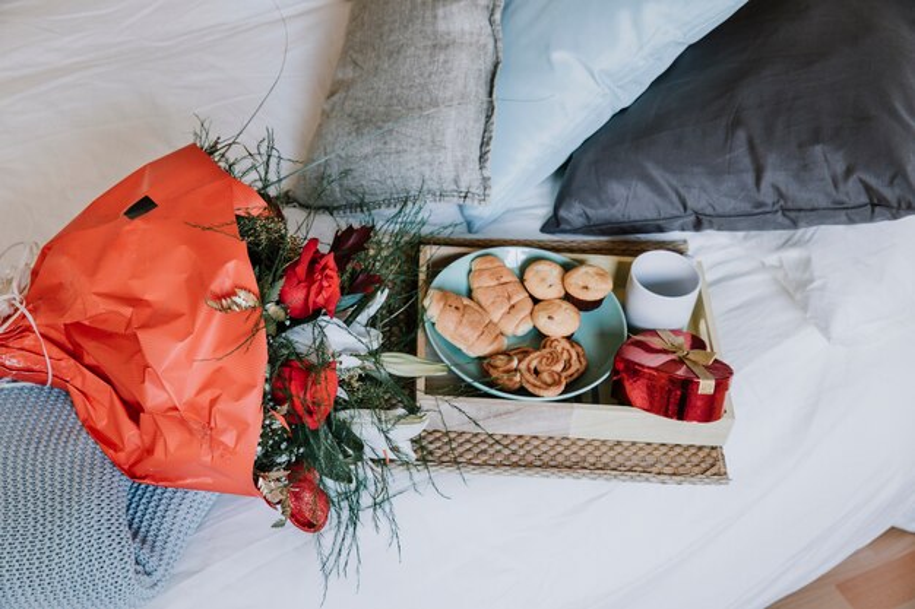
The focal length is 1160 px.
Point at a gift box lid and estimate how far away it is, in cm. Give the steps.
Pixel: (673, 355)
Endpoints: (623, 343), (733, 370)
Apparent size = sqrt((733 - 623)^2 + (370 - 343)^2) = 113 px
True size ≈ 13.7 cm
Distance from the camera = focal length * true size / apparent size = 1160 * 13.7 / 113 = 140.6 cm
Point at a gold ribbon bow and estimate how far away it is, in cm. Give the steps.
Pixel: (687, 358)
Endpoints: (655, 330), (714, 380)
Apparent size = sqrt((714 - 655)^2 + (380 - 330)^2) = 77 px
True size ≈ 9.3 cm
Distance from the camera = focal length * true size / apparent size = 1160 * 9.3 / 77 = 140.1 cm
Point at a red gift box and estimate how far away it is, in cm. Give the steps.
Pixel: (671, 376)
Endpoints: (616, 358), (725, 393)
Apparent size = sqrt((725 - 616)^2 + (393 - 358)^2) = 114 px
True size ≈ 13.8 cm
Distance from the camera = focal length * true size / apparent size = 1160 * 13.8 / 114 = 140.4 cm
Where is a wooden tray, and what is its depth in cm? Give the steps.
Pixel: (572, 414)
Endpoints: (417, 352), (727, 437)
Apparent size = sqrt((727 - 417)^2 + (437 - 352)^2) = 321 px
True size ≈ 40.1 cm
Distance from the camera = focal length * true size / apparent size = 1160 * 40.1 / 321 = 144.9 cm
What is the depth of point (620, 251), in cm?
163.6
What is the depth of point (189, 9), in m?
1.95
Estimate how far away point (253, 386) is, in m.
1.24
